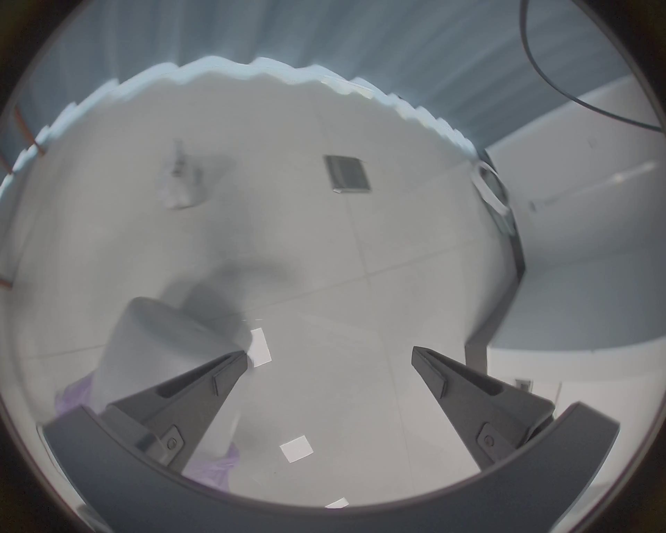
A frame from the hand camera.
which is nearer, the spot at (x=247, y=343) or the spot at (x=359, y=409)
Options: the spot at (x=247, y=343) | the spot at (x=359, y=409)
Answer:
the spot at (x=247, y=343)
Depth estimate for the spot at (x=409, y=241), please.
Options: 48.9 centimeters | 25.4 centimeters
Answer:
48.9 centimeters
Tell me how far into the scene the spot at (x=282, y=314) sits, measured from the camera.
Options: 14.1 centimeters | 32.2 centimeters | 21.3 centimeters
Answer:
32.2 centimeters
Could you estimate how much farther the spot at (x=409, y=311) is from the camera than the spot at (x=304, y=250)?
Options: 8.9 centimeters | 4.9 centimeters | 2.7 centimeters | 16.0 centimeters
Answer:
8.9 centimeters
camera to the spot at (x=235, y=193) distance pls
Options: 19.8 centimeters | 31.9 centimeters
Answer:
31.9 centimeters
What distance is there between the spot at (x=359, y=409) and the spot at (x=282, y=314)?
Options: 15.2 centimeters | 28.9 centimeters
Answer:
28.9 centimeters
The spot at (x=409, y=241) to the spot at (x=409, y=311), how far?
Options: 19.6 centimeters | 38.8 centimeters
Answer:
19.6 centimeters
